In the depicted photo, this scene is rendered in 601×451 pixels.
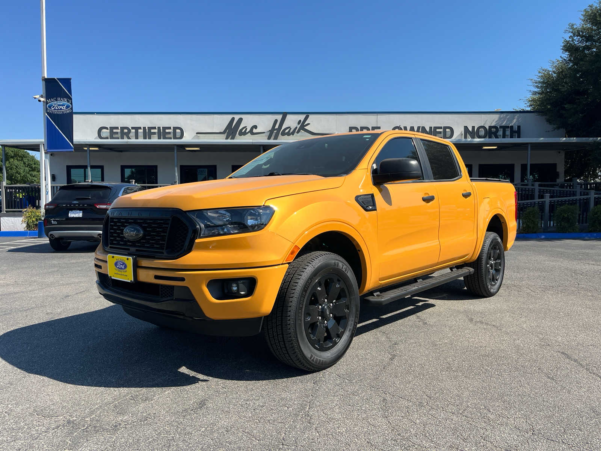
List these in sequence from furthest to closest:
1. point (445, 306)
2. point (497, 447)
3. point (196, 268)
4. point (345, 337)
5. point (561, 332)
point (445, 306)
point (561, 332)
point (345, 337)
point (196, 268)
point (497, 447)

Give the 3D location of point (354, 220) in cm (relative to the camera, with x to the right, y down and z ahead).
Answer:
(42, -4, 343)

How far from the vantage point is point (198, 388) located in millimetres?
2932

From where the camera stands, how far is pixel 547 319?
4.55 m

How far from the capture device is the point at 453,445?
2.23 metres

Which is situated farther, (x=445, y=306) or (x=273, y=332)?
(x=445, y=306)

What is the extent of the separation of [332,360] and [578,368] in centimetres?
182

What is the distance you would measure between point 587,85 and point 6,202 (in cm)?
2367

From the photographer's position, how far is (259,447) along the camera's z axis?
2.23m

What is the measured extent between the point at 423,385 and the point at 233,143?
15357 millimetres

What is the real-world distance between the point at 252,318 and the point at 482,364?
71.0 inches

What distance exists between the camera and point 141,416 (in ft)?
8.36

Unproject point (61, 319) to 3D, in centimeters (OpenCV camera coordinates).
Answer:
(-251, 99, 460)

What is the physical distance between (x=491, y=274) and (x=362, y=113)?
14281 millimetres

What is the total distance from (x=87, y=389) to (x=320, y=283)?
67.7 inches

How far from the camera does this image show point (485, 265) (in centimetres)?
537

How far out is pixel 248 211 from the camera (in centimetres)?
285

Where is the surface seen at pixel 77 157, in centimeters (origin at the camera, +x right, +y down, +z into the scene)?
(-1048, -319, 2064)

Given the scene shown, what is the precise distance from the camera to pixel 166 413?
8.47 ft

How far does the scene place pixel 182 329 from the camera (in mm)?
2953

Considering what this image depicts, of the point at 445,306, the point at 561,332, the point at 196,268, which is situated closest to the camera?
the point at 196,268

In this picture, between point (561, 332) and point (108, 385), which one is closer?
point (108, 385)

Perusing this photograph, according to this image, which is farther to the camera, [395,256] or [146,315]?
[395,256]
